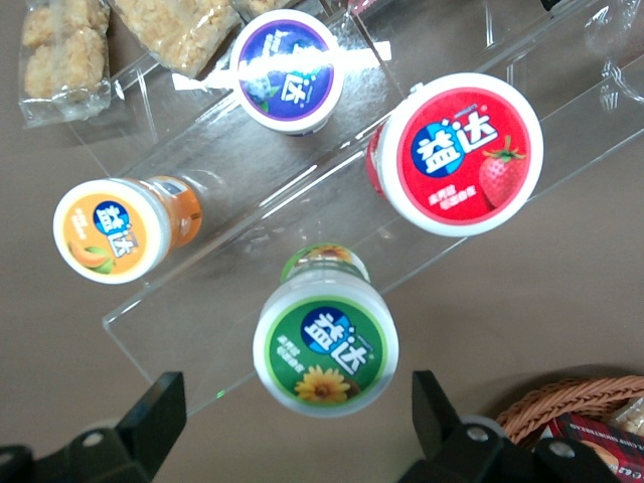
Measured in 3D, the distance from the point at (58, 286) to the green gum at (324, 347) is 14.0 inches.
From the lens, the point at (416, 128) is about 5.0 inches away.
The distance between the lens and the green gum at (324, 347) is 5.6 inches.
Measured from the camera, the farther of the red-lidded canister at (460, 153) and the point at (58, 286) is the point at (58, 286).
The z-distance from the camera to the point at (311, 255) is 7.9 inches.
